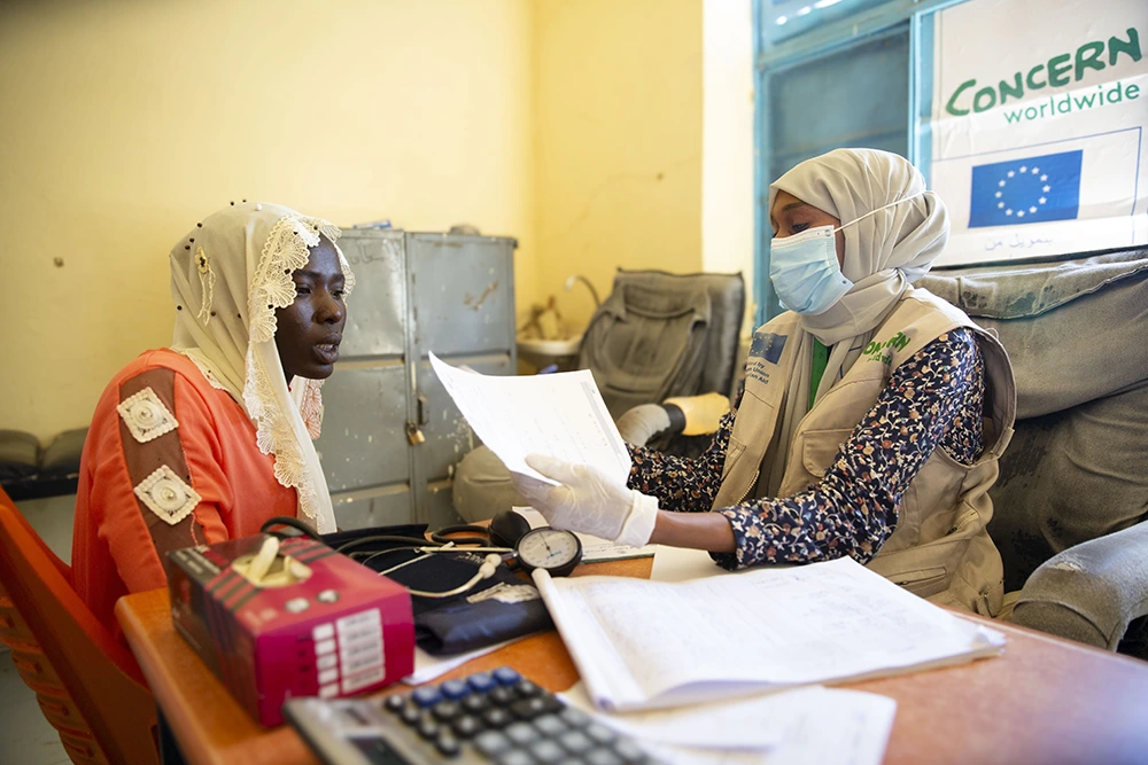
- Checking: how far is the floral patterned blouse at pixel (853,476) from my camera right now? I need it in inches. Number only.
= 36.4
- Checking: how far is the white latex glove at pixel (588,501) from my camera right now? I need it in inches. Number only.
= 32.7
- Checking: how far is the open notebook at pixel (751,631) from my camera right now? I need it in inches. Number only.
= 27.5
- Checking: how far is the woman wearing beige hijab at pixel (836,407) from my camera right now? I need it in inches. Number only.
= 40.5
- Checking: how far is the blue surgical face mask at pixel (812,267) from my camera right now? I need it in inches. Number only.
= 43.9
